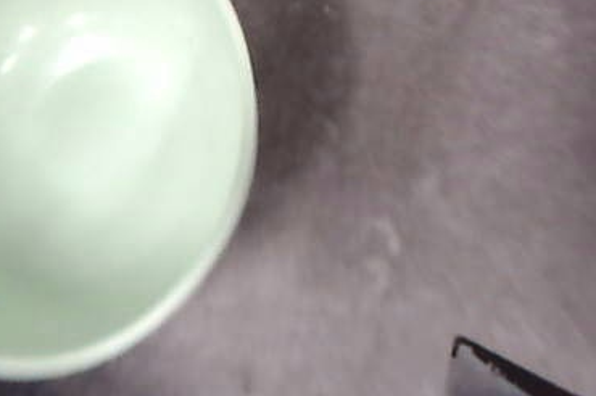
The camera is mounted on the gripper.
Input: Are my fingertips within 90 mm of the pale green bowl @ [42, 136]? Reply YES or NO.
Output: NO
